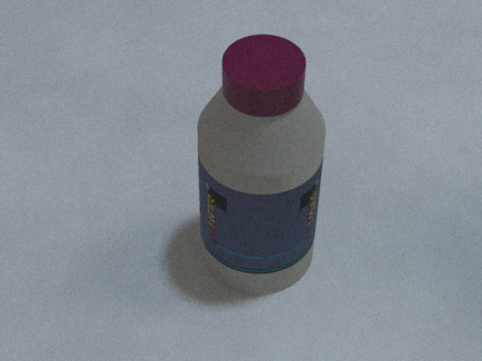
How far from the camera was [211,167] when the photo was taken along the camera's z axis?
36.9 centimetres

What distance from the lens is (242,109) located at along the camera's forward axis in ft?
1.150

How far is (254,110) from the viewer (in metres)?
0.349

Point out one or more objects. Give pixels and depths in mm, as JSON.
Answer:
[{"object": "bottle", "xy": [260, 168], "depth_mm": 358}]

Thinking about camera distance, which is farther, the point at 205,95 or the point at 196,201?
the point at 205,95

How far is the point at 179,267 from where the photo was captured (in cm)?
42.5

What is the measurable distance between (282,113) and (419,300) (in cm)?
11.5

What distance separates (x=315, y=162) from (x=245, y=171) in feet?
0.094

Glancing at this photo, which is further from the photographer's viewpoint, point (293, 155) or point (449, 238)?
point (449, 238)

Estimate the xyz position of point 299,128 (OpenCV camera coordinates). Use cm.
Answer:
(2.1, -1.9, 35.9)

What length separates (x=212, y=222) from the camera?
1.293 feet

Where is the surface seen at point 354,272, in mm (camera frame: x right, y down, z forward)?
(49, 40, 424)

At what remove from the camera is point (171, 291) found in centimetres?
41.7

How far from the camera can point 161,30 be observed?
1.738 ft

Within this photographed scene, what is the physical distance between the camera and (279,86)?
0.342m

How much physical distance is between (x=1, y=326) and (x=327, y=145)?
17.4 centimetres

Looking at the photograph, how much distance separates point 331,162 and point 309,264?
2.52 inches

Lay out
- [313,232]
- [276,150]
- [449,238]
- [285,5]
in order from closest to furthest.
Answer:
[276,150]
[313,232]
[449,238]
[285,5]
